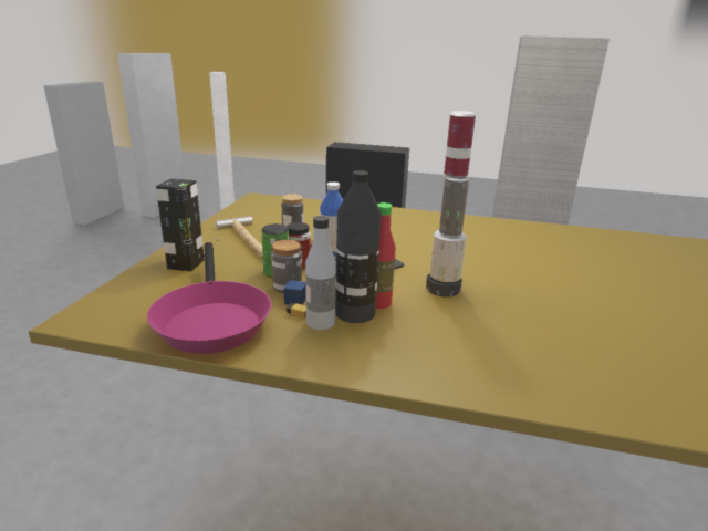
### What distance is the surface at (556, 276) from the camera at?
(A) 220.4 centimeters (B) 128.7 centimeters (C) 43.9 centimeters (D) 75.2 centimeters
(B)

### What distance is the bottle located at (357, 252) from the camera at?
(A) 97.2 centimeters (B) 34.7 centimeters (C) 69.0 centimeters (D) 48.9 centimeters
(A)

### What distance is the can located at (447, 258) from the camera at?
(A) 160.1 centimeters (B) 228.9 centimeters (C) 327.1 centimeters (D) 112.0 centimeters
(D)

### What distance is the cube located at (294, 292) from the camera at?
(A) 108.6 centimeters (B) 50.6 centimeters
(A)

